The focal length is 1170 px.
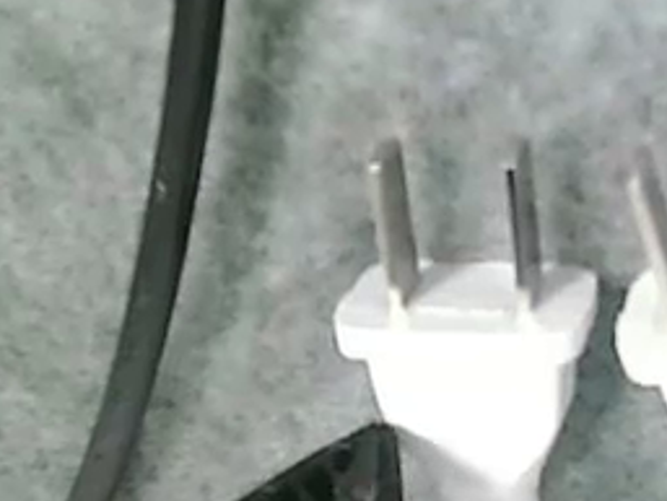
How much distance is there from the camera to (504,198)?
11.5cm

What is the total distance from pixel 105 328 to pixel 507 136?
0.054 metres

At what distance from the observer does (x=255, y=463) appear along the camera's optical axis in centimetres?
14.0

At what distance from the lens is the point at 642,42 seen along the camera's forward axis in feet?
0.343

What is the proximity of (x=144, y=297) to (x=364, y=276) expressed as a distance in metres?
0.025

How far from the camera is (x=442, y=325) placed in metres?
0.105

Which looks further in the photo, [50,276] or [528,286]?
[50,276]

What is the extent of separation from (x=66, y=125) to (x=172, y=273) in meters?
0.020

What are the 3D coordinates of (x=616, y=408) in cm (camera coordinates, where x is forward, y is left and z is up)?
(12.1, -3.0, -1.7)

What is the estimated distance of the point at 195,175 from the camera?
0.119 m

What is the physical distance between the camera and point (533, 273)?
10.9 centimetres

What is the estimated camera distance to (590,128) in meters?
0.109

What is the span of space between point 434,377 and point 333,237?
24 mm

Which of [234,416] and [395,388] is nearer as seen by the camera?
[395,388]

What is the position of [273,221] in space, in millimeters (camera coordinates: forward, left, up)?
(126, 6, 3)

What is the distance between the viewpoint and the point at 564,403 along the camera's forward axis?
0.346 ft

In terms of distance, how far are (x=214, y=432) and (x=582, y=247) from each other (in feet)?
0.167

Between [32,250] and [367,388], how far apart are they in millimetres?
41

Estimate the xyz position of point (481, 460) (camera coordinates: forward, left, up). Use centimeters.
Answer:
(10.9, -1.4, -2.0)

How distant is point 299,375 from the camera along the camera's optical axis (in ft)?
0.434
